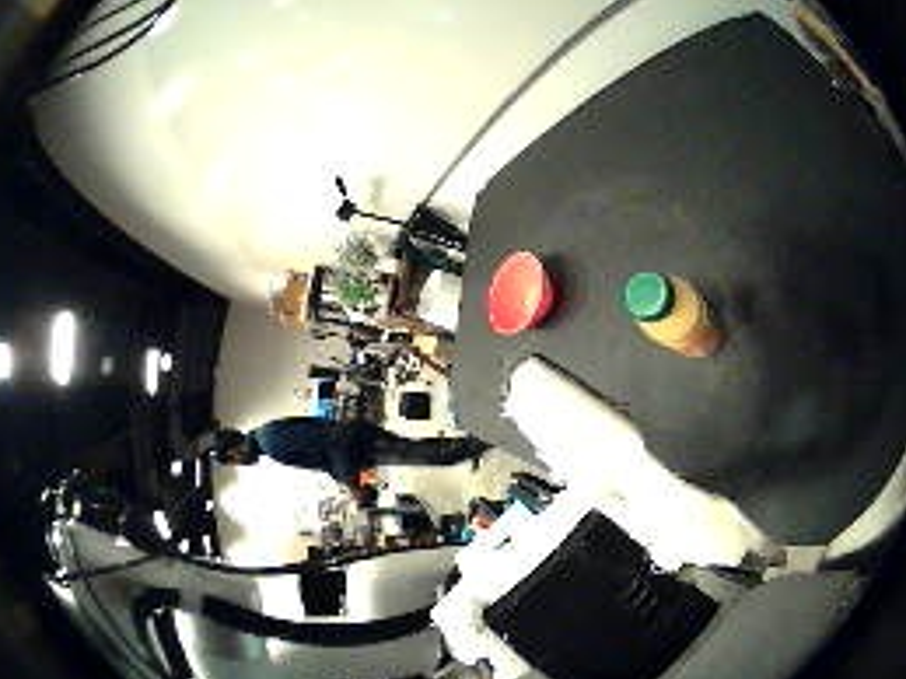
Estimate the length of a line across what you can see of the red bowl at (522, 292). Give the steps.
True size: about 17.8 cm
Edge pixels: (521, 253), (521, 330)
Size in the image = 330 - 253 = 77 px
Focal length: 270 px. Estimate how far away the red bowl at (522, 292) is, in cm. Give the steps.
Depth = focal length * true size / size in the image = 270 * 17.8 / 77 = 62.4 cm
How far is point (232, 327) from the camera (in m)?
4.816
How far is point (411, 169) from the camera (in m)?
1.021
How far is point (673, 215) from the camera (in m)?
0.347
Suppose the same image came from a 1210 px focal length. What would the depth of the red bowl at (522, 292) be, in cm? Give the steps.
Depth = focal length * true size / size in the image = 1210 * 17.8 / 77 = 279.7 cm
